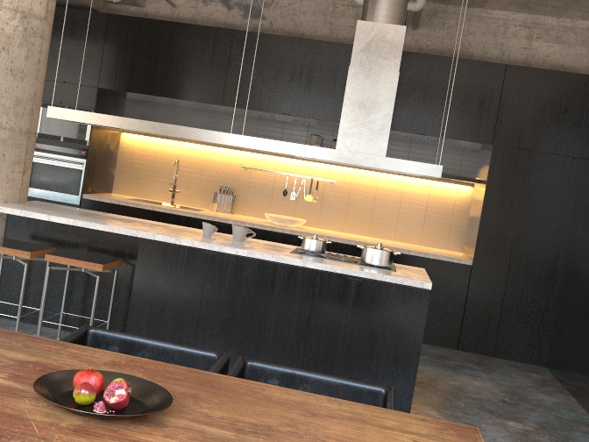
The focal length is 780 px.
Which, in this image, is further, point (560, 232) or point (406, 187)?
point (406, 187)

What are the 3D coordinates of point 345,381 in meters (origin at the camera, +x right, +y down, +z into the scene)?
(0.22, 0.68, 3.36)

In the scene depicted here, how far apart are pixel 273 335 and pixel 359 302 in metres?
0.68

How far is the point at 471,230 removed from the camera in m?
8.79

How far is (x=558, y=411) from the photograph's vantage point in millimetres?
6491

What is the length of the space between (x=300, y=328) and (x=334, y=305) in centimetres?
30

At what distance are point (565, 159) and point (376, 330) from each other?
3.58m

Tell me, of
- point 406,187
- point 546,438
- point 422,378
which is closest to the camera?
point 546,438

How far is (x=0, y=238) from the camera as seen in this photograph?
236 inches

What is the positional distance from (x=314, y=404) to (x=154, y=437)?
76 centimetres

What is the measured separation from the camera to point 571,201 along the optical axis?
8143 millimetres

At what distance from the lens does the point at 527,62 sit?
359 inches

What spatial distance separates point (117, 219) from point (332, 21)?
13.9 ft

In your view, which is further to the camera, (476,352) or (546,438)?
(476,352)

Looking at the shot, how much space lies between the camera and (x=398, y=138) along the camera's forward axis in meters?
9.31

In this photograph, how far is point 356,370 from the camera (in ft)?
18.7

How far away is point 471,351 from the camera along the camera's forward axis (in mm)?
8317

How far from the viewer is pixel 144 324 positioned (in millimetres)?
5851

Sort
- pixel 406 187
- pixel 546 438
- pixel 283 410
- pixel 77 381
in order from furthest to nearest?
1. pixel 406 187
2. pixel 546 438
3. pixel 283 410
4. pixel 77 381

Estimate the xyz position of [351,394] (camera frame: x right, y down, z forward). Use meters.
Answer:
(0.24, 0.73, 3.35)

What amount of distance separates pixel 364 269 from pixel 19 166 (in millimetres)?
2966

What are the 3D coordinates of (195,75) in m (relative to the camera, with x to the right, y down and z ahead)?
(-1.09, -1.61, 8.51)

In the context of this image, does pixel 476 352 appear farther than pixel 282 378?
Yes
